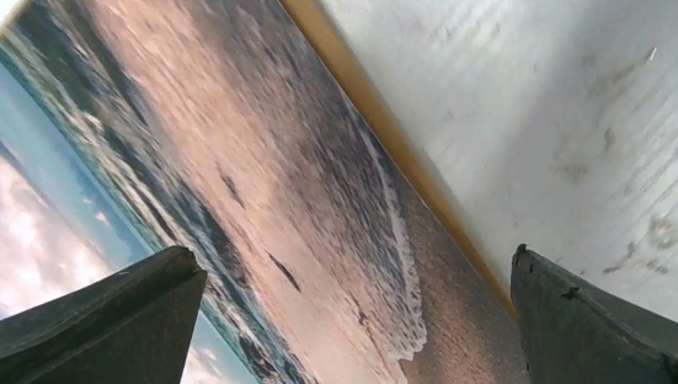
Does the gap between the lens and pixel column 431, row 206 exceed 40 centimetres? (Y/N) N.
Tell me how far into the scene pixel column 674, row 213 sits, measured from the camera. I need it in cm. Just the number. 14.7
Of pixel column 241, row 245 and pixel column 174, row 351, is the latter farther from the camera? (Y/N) N.
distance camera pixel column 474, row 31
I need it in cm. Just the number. 15.2
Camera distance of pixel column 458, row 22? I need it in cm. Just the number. 15.3
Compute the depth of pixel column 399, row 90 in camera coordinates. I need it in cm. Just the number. 16.6
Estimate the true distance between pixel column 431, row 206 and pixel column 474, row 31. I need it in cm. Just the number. 5.4
